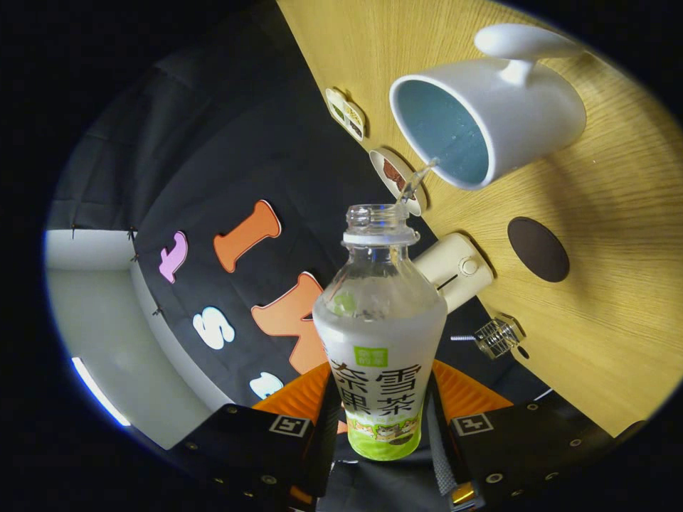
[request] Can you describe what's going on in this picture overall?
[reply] A gripper with orange and black fingers is tipping a bottle so that clear liquid pours into a white mug with a light blue inside. The mug is on a wood-grain table along with a toaster-like cream object, a dark oval and a few other small items. Behind it is a black curtain with colourful letter shapes on it.
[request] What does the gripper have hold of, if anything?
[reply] It is holding a clear plastic bottle with a white and green label.
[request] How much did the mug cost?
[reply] Can't tell from the photo.
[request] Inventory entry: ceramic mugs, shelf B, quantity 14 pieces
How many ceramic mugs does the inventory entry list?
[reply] 14 pieces
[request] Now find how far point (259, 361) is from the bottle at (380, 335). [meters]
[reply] 0.925 meters
